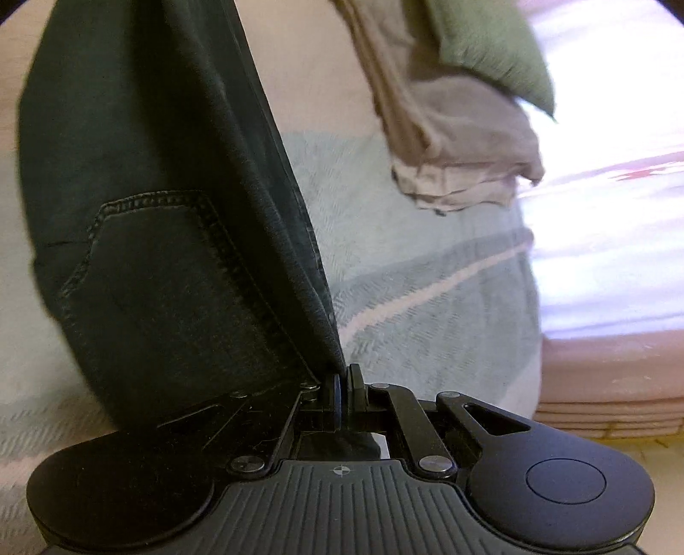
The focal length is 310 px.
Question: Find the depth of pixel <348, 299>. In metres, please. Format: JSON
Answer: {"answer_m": 0.341}

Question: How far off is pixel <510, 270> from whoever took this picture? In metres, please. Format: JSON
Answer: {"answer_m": 0.716}

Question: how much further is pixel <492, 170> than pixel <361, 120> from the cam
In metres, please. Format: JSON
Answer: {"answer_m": 0.112}

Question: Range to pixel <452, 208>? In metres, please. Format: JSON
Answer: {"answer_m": 0.516}

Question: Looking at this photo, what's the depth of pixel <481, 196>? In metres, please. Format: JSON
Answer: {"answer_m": 0.554}

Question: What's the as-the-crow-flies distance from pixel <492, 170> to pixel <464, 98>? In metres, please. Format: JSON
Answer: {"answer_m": 0.148}

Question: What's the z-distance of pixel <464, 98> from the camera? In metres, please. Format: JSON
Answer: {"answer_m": 0.422}

